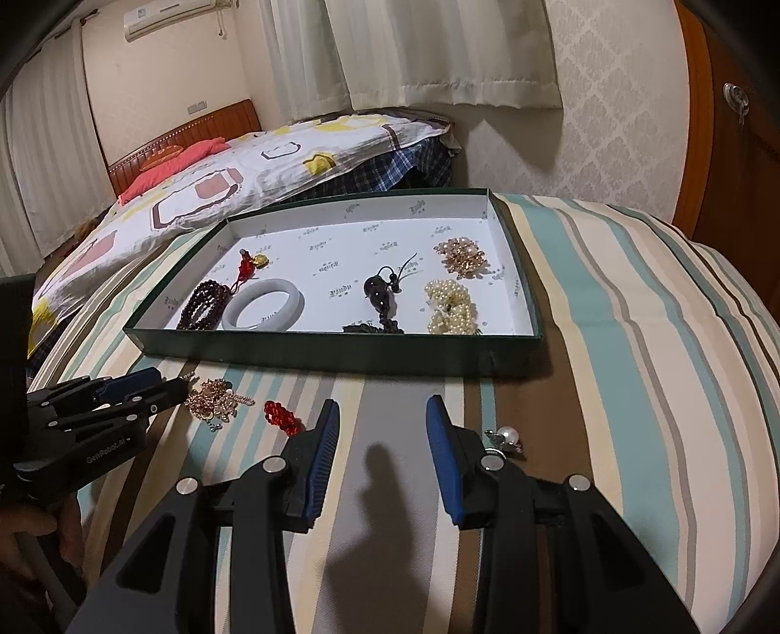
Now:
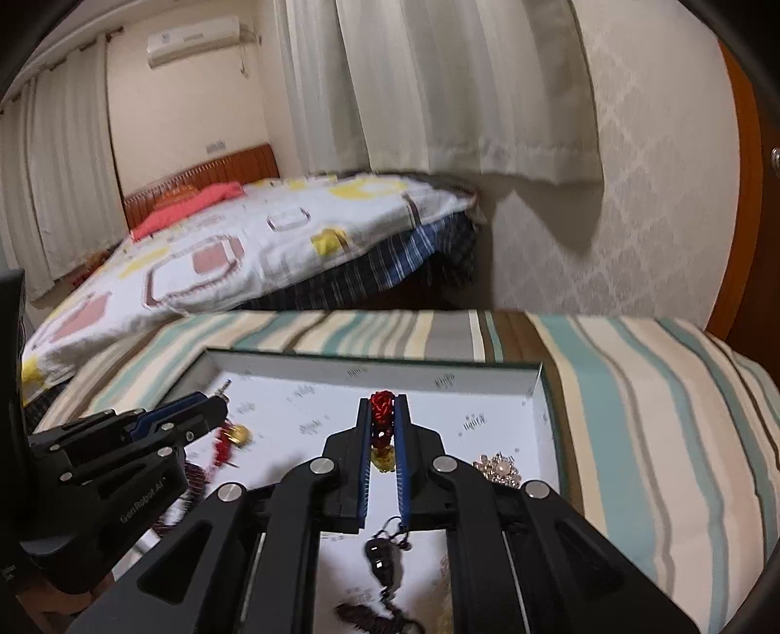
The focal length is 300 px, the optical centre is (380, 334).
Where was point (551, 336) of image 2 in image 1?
[505, 199]
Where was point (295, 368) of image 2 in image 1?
[303, 216]
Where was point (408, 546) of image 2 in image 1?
[398, 290]
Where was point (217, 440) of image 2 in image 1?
[242, 265]
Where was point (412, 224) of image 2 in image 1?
[392, 147]
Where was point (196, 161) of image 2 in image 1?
[179, 122]
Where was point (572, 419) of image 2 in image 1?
[520, 229]
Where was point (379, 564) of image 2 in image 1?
[377, 294]
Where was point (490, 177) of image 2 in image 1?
[461, 108]
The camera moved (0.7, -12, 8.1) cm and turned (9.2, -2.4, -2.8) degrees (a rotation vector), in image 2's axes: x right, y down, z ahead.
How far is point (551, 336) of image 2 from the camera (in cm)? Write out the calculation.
Same point in image 1: (505, 199)
Lens distortion: too large to triangulate
Depth ≈ 28.9 cm
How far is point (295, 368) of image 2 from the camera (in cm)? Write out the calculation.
Same point in image 1: (303, 216)
Lens distortion: too large to triangulate
Depth ≈ 26.3 cm
